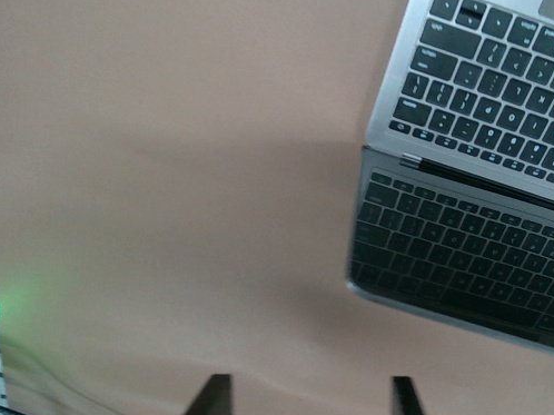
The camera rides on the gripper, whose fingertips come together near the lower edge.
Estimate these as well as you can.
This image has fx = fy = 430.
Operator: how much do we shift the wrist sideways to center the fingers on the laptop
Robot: right: 0.163 m
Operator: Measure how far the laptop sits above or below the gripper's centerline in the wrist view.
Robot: up: 0.068 m
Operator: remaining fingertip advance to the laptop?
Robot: approximately 0.195 m
